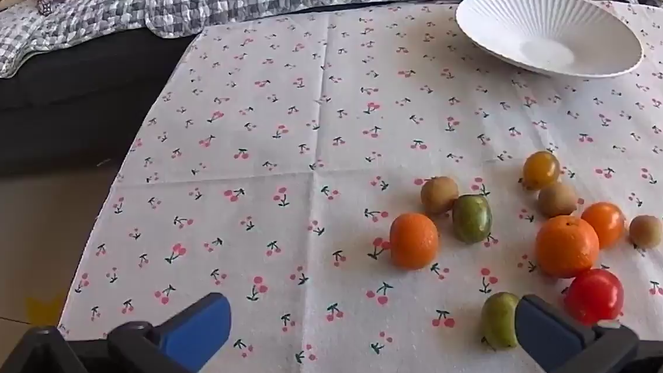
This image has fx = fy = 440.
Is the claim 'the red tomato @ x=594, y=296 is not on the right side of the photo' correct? no
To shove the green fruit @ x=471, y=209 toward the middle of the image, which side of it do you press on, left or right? right
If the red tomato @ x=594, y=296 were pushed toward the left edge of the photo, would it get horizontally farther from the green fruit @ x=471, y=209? no
